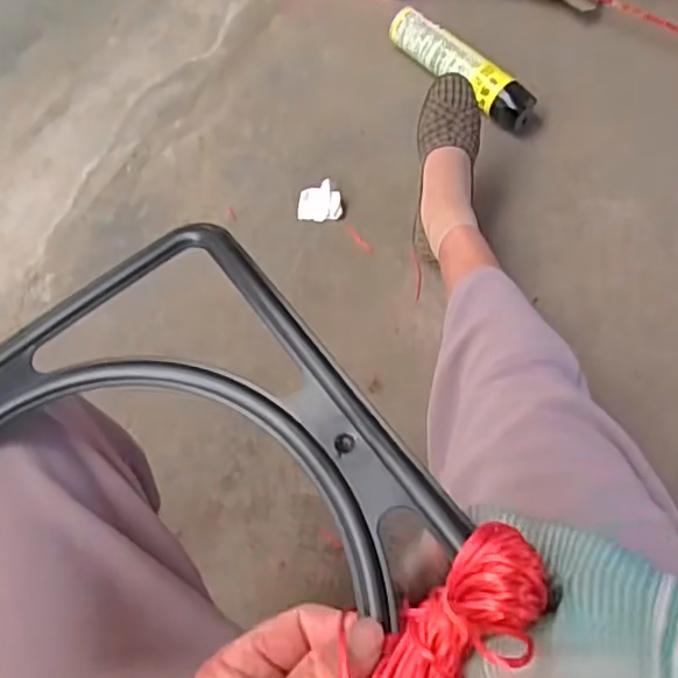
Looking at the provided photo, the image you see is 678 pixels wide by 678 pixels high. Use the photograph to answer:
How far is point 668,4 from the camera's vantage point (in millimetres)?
1189

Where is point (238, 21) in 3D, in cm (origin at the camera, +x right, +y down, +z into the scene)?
(-17.5, -55.2, 116.4)

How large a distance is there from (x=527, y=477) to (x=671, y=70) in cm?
89.1

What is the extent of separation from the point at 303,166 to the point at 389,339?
0.320m

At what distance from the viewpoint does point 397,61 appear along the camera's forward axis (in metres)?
1.094

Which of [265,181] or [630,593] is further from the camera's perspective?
[265,181]

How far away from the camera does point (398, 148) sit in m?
1.020

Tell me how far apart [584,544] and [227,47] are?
108.0 centimetres

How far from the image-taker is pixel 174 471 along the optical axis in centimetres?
84.9

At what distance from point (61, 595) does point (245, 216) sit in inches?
28.74

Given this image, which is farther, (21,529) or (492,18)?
(492,18)

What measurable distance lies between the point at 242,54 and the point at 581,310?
0.697 meters

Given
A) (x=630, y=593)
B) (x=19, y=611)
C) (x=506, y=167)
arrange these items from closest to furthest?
(x=630, y=593)
(x=19, y=611)
(x=506, y=167)

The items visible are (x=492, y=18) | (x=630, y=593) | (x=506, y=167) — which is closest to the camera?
(x=630, y=593)

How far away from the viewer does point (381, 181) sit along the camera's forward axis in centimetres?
100.3

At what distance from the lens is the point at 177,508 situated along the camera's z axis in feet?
2.713

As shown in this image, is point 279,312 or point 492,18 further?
point 492,18

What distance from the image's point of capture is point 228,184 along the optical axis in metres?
1.012

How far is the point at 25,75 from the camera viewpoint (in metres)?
1.146

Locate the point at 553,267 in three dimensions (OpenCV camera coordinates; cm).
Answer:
(30.1, -10.0, 93.7)

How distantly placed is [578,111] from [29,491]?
1009 mm

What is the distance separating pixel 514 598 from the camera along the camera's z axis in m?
0.232

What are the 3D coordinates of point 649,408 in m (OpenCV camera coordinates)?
(0.396, 0.088, 0.855)
